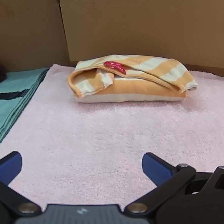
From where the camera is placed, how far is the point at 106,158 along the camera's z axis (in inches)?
9.10

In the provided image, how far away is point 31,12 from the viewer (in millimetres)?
374

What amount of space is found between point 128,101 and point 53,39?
25.2cm

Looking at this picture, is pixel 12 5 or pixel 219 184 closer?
pixel 219 184

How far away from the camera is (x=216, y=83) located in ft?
1.23

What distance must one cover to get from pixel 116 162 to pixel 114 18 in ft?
0.95

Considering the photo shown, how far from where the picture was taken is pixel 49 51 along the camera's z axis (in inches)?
17.41

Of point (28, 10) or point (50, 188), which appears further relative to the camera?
point (28, 10)

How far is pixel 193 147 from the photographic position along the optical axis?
239 mm

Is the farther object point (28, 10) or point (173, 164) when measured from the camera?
point (28, 10)

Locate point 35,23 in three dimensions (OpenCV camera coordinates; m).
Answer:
(-0.182, -0.220, 0.392)

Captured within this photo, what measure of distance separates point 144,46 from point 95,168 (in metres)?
0.29

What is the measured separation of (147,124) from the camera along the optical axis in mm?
281

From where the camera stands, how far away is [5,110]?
32.9 centimetres

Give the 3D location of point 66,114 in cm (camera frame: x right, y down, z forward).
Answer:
(-7.6, 0.5, 30.6)

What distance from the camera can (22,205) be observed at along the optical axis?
0.06 metres

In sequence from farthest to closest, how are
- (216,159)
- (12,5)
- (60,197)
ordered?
(12,5) → (216,159) → (60,197)

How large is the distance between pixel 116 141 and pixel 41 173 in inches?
4.29

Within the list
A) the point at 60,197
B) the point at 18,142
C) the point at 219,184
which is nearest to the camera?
the point at 219,184

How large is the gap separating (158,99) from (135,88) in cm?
4.9

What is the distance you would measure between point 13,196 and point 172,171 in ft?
0.27

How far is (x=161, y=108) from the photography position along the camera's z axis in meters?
0.31

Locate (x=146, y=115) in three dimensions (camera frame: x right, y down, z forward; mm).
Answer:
(55, 6, 297)
